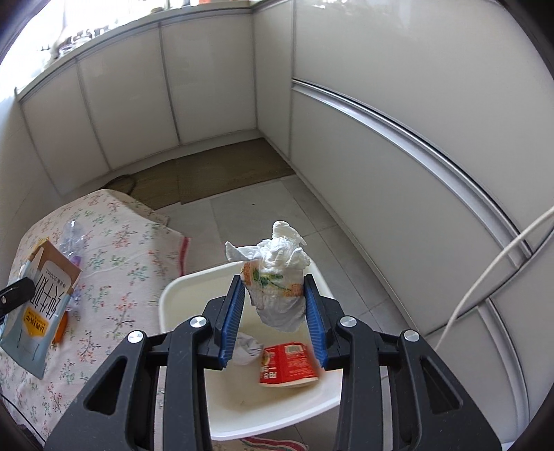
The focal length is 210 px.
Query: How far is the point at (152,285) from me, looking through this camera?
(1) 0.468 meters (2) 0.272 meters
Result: 2
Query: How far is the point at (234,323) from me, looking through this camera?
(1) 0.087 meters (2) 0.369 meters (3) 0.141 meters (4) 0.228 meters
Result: 1
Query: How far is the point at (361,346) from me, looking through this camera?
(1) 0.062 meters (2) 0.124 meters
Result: 1
